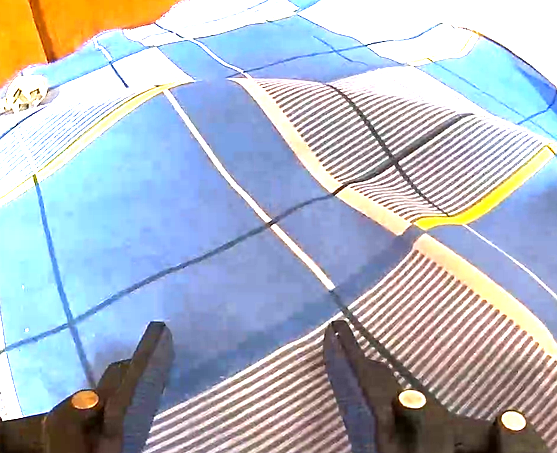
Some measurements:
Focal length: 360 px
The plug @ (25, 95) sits 232 millimeters from the camera.
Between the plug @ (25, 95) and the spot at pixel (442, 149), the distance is 309 millimeters.
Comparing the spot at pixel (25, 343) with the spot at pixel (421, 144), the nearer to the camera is the spot at pixel (25, 343).
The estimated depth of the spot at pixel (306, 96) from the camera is 187 millimeters.
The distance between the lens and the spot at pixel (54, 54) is 325 millimeters.
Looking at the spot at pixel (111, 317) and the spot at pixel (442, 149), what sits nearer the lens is the spot at pixel (111, 317).
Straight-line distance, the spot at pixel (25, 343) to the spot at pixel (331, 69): 275 millimeters.
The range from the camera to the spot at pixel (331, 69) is 270 millimeters.
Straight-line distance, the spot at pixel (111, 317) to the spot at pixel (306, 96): 146 millimeters.
